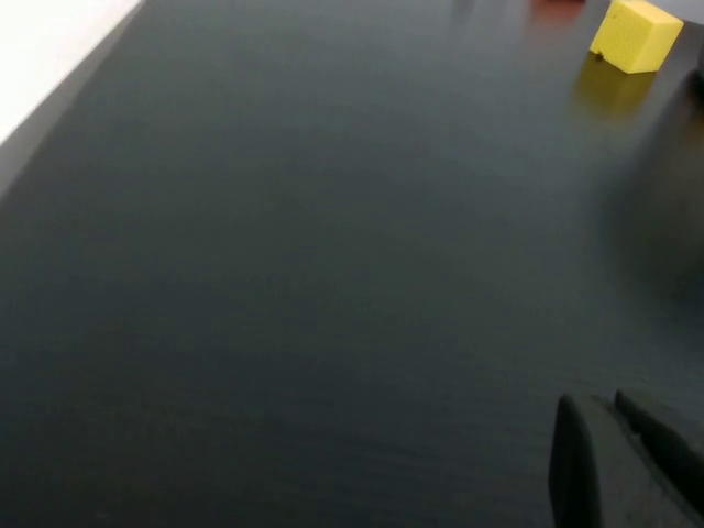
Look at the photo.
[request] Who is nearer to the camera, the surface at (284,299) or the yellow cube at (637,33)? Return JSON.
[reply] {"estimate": "surface at (284,299)"}
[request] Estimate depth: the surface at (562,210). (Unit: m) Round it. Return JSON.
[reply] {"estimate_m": 0.29}
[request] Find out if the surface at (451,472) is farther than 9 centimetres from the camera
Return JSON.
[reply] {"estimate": true}
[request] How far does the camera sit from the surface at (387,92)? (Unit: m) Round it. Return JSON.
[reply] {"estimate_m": 0.34}
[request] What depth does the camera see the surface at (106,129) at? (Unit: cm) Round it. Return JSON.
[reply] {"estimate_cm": 26}
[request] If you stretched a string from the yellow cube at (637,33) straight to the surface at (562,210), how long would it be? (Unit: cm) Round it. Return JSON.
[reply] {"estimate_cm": 22}
